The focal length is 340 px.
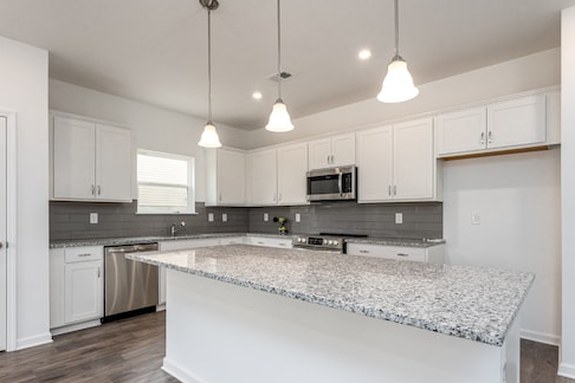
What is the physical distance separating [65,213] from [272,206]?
287 centimetres

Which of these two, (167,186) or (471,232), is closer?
(471,232)

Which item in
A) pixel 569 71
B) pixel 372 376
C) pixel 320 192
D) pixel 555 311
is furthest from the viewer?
pixel 320 192

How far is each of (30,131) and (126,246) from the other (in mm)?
1476

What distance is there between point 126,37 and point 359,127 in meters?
2.74

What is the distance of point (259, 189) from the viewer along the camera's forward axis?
17.5 feet

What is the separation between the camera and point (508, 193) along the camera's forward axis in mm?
3375

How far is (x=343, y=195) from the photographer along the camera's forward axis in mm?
4202

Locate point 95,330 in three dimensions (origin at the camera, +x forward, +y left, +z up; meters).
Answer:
(3.42, 2.01, -1.46)

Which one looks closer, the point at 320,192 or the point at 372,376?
the point at 372,376

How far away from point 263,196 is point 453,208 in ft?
8.87

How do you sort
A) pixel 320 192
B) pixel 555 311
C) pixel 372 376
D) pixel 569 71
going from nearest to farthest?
1. pixel 372 376
2. pixel 569 71
3. pixel 555 311
4. pixel 320 192

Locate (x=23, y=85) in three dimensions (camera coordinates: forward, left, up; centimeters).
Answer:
(302, 238, 95)

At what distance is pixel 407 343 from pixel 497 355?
0.31 metres

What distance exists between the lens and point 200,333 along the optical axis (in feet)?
7.43

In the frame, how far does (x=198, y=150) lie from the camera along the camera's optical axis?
204 inches

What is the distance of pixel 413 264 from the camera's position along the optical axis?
196 centimetres

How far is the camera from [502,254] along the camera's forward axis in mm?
3382

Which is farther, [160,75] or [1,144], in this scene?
[160,75]

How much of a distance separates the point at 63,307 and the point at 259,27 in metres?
3.27

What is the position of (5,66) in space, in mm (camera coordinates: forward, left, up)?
(2926, 2463, 1083)

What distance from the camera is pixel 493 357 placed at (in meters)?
1.08

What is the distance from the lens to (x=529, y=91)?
3.04m
